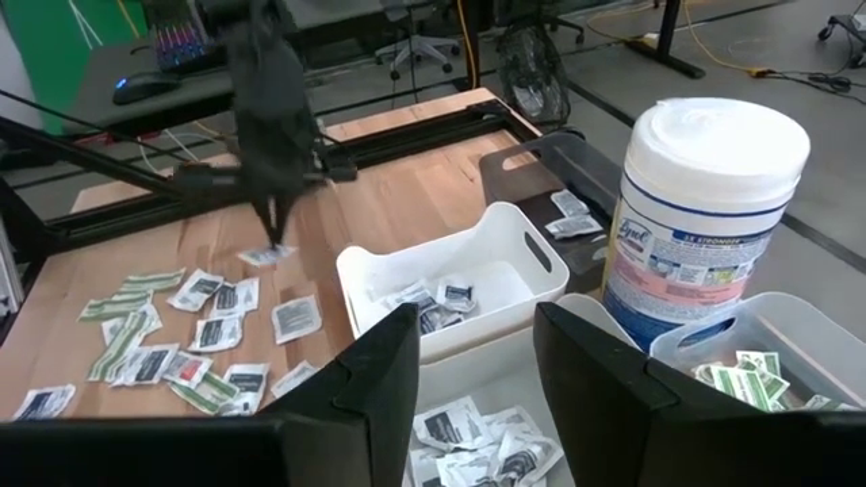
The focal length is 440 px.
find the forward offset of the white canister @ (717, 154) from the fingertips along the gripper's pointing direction 0.174m
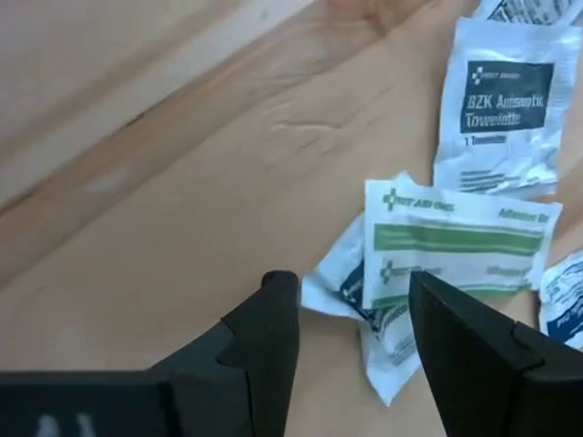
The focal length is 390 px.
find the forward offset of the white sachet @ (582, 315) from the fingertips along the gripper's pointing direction 0.045m
